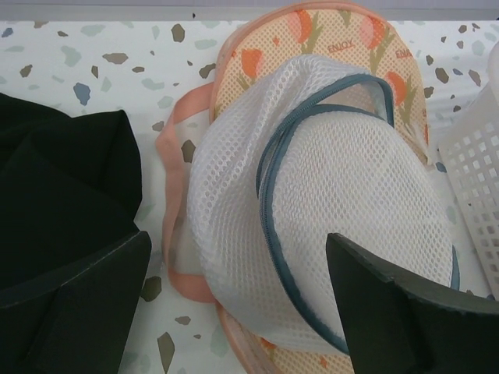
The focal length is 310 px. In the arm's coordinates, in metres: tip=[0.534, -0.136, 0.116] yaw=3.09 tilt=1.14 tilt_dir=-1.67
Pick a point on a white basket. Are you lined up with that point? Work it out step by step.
White basket: at (468, 148)
Spot straight below the gripper: (234, 245)
Gap right in the image ≈ 0.192 m
Gap up in the image ≈ 0.085 m
Image right, in the arm's axes = (cos(yaw), sin(yaw)) = (cos(3.09), sin(3.09)) = (-0.999, 0.052)
Image up, in the arm's axes = (-sin(yaw), cos(yaw)) = (-0.052, -0.999)
Move = gap right × image right + gap up × image up = 0.192 × (-0.999, 0.052) + 0.085 × (-0.052, -0.999) = (-0.196, -0.075) m
Target = tip + move = (0.534, -0.136) + (-0.196, -0.075) = (0.338, -0.211) m
Distance to move = √((-0.196)² + (-0.075)²) = 0.210 m
Lined up (within 0.02 m)? 0.210 ≥ 0.02, so no
